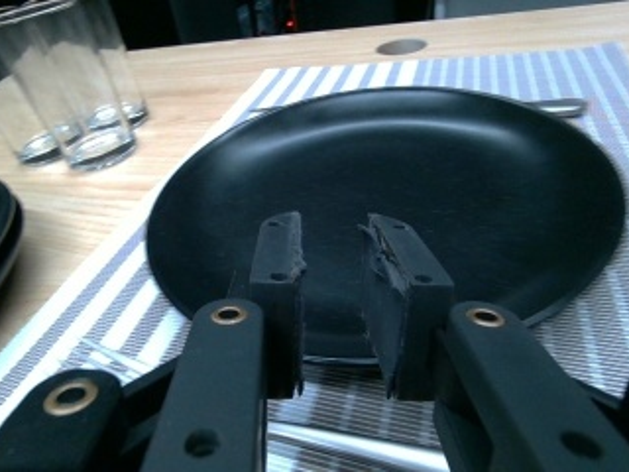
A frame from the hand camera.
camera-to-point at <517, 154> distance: 0.22 meters.
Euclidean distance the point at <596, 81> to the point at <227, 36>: 1.44 meters.
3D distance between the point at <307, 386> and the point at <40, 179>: 0.29 meters.
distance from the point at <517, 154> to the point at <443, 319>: 0.17 meters.
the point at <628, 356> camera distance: 0.15 meters.
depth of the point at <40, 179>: 0.33 meters.
